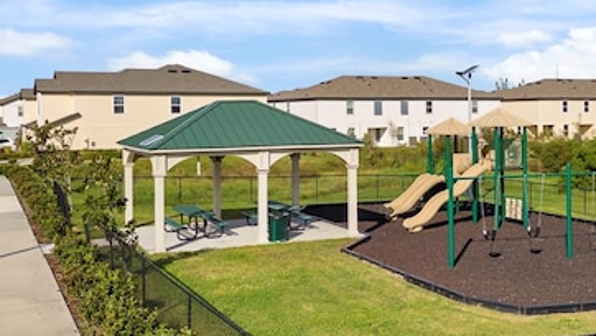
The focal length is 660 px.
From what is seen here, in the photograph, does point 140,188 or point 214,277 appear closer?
point 214,277

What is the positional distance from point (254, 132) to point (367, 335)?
33.7ft

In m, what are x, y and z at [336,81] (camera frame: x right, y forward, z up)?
(3.55, 59.65, 7.89)

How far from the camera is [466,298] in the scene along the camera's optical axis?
513 inches

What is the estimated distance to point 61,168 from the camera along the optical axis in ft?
78.0

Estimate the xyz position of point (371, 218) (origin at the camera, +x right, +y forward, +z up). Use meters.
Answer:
(2.80, 25.07, -1.90)

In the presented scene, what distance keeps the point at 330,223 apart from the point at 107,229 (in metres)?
10.6

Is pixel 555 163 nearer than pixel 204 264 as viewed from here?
No

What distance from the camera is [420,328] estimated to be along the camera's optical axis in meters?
11.6

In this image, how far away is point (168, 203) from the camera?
102 feet

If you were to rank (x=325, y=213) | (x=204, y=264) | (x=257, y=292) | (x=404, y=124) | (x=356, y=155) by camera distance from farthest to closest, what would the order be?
(x=404, y=124), (x=325, y=213), (x=356, y=155), (x=204, y=264), (x=257, y=292)

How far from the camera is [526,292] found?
44.5ft

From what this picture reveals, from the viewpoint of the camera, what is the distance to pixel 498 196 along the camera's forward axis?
21306mm

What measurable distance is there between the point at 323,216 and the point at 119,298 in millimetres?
15685

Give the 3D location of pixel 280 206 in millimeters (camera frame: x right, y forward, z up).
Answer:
(-552, 22149, -1274)

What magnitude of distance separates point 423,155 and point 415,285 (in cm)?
2815

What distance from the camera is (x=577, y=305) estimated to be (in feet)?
40.6

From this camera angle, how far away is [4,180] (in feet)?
136

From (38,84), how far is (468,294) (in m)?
46.1

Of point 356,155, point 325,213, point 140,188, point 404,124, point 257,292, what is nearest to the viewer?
point 257,292

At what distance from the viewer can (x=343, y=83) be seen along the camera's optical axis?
58.7 m

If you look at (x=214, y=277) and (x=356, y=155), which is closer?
(x=214, y=277)

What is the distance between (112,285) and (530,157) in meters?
32.6
